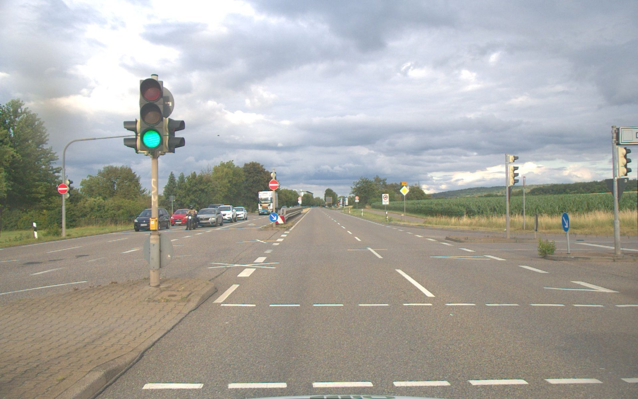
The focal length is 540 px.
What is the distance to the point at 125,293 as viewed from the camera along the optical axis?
8.65 metres

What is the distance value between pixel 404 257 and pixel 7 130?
31.4 metres

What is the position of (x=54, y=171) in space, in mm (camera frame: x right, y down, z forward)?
(-19332, -1730, 38519)

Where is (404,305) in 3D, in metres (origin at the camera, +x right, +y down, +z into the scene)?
(1.26, 1.61, 8.34)

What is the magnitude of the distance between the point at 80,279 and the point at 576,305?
9.76 meters

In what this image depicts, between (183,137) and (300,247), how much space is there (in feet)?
36.0

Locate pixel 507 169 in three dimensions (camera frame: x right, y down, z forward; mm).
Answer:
(8368, -1157, 24483)

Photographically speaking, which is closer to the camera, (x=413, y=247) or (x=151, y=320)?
(x=151, y=320)

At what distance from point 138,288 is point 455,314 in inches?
203

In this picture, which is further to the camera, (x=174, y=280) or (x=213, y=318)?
(x=174, y=280)

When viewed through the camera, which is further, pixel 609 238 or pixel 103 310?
pixel 609 238

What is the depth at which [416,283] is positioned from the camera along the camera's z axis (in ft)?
35.1

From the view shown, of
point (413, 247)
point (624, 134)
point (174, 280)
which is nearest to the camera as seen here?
point (174, 280)

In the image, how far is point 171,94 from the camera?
940cm

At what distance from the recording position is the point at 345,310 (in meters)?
7.89

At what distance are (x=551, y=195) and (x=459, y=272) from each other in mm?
53414

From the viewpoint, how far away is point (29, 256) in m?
19.5

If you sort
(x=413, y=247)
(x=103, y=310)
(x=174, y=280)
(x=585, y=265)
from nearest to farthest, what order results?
1. (x=103, y=310)
2. (x=174, y=280)
3. (x=585, y=265)
4. (x=413, y=247)

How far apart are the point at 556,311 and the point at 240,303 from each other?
478 cm

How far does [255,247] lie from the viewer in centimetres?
1972

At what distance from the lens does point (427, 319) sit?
7.25m

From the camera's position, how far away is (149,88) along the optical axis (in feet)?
29.2

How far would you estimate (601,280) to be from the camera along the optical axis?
11502 millimetres
